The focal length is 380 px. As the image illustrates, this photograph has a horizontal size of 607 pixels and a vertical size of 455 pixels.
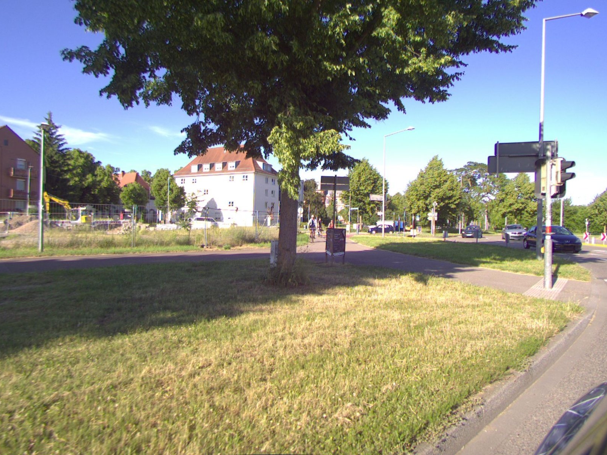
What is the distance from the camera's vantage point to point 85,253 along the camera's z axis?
1310 centimetres

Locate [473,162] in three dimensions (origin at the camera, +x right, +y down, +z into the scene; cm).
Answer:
(3348, -1233, 7718)

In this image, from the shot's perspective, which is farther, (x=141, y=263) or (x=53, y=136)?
(x=53, y=136)

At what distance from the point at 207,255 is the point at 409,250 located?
1039cm

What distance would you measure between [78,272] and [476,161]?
260 ft

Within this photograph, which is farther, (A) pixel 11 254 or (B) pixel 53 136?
(B) pixel 53 136

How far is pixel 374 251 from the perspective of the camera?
18602mm

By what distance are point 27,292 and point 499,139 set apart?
1721cm

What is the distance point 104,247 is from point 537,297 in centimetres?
1467

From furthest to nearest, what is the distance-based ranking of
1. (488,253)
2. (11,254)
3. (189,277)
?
(488,253), (11,254), (189,277)

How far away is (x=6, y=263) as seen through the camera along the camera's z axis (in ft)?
33.4

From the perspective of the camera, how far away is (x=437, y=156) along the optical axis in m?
62.5

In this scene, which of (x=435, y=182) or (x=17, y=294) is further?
(x=435, y=182)

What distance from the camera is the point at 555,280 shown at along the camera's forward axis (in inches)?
383

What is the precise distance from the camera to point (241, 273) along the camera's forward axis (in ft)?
29.4

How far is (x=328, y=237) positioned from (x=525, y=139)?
955cm

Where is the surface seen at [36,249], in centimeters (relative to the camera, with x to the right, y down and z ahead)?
(-941, 75, 1264)

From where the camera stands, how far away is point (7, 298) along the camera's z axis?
6.37 metres

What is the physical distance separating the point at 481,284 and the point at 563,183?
327 centimetres

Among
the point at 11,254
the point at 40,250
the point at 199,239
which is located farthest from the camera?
the point at 199,239

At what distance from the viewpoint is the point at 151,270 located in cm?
950

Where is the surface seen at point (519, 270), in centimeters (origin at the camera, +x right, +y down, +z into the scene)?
(700, 134, 1280)

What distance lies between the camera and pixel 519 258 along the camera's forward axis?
15.2 meters
